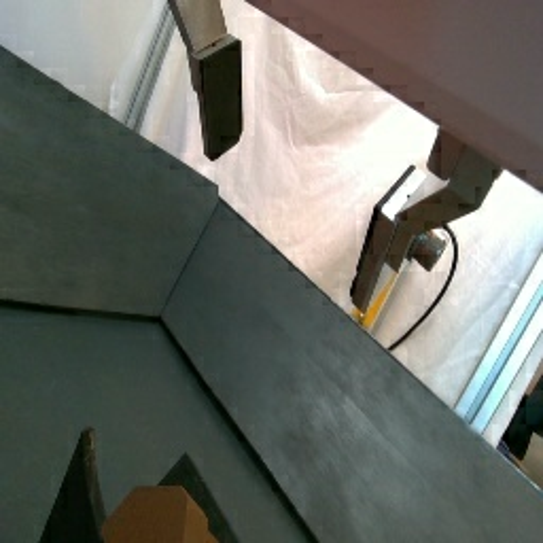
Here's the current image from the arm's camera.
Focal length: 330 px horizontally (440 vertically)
Note to self: check how much farther the spot at pixel <331, 166> is from the camera than the spot at pixel <374, 234>. Reply in plain English.

Depth difference is 55 centimetres.

Now find how far the spot at pixel <374, 234> is from the spot at pixel <34, 516>. Reply in plain English.

Around 24 centimetres, point to point.

the spot at pixel <168, 32> or the spot at pixel <276, 170> nearer to camera
Reply in plain English.

The spot at pixel <276, 170> is nearer.

Say which is nearer to the lens: the spot at pixel <34, 111> or the spot at pixel <334, 225>. Reply in plain English.

The spot at pixel <34, 111>.

Is distance camera to the spot at pixel <34, 516> smaller than 15 centimetres? Write 1 for yes and 0 for no.

0

Judging from the image, how far is the spot at pixel <34, 111> from the spot at pixel <334, 225>? Reply in plain English.

About 48 centimetres apart.

Q: distance between the spot at pixel <168, 32> and the spot at pixel <276, 170>? Reply in plain English.

My estimate is 46 centimetres.

